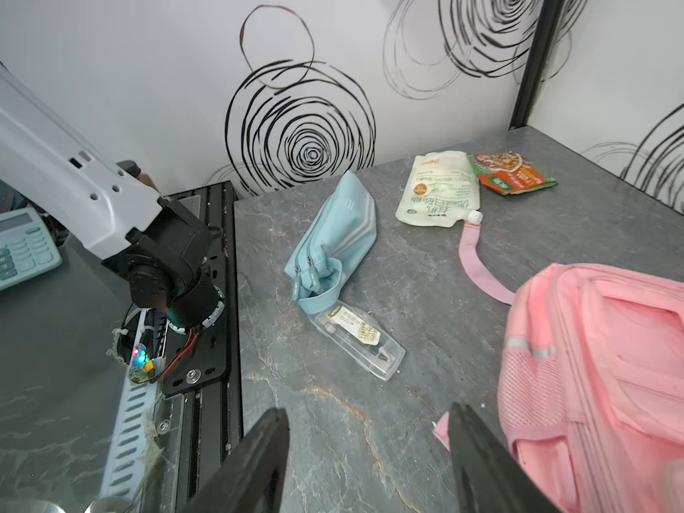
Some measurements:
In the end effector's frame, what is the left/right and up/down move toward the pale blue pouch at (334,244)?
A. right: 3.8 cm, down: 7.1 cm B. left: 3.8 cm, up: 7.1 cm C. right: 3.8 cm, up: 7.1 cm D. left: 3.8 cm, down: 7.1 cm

D

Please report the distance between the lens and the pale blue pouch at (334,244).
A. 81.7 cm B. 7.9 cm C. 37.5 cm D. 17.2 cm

C

